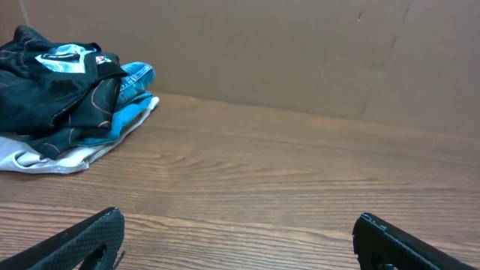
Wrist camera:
> What's the fingertip-to-target distance if the target is the black cloth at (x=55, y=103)?
[A] 49 centimeters [B] 23 centimeters [C] 33 centimeters [D] 15 centimeters
C
